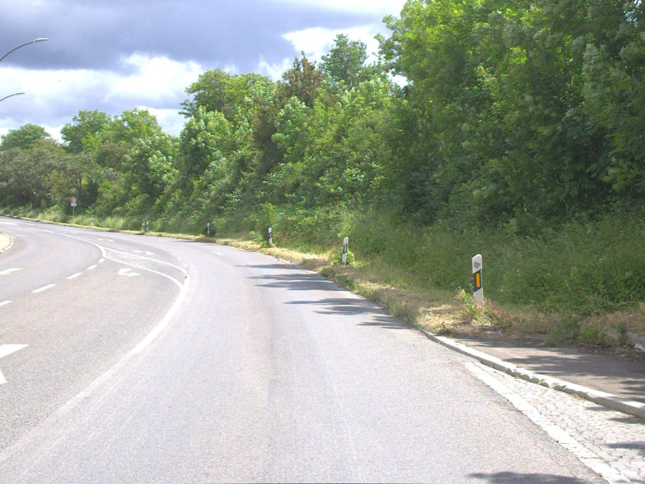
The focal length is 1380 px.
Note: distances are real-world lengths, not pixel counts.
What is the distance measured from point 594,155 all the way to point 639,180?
3987mm

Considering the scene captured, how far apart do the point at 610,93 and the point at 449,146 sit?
565 inches

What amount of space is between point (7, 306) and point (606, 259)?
9.76 meters

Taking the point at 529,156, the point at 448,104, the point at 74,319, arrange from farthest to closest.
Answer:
the point at 448,104, the point at 529,156, the point at 74,319

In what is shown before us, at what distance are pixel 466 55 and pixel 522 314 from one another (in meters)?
14.2

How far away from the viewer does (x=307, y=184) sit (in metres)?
68.8

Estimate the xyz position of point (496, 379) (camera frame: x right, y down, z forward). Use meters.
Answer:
(1.70, 1.33, 13.55)

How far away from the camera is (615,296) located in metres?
19.1

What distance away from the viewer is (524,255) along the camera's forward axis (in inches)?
908

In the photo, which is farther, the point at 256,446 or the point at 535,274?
the point at 535,274

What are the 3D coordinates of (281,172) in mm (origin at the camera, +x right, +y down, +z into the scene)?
(-2321, -3995, 79226)

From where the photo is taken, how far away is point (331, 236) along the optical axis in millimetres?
53737

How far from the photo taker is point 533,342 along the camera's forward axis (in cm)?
1715

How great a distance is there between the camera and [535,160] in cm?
2609

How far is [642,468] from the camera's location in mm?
8775

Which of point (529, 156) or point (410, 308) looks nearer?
point (410, 308)

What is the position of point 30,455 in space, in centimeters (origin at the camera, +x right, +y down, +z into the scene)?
(-187, 135, 881)

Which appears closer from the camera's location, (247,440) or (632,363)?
(247,440)

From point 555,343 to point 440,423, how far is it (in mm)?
6341

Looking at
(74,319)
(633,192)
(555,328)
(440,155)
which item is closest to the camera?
(555,328)

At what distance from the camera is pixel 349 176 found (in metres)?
59.1

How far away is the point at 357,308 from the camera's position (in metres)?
23.8

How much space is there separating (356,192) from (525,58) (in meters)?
29.2
